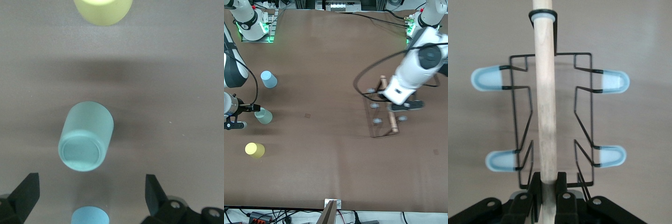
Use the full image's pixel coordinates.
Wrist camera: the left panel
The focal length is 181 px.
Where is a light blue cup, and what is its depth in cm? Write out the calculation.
Position in the image: (89, 215)
Endpoints: (72, 215), (107, 215)
Size in the image = 107 - 72 = 35 px
True size ≈ 6.8 cm
Depth = focal length * true size / size in the image = 181 * 6.8 / 35 = 35.2 cm
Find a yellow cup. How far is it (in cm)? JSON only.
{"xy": [102, 10], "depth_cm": 17.6}
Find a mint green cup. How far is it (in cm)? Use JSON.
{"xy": [85, 143], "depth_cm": 20.4}
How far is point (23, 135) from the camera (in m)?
0.297
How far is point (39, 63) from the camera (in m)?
0.257
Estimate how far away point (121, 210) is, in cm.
34.9
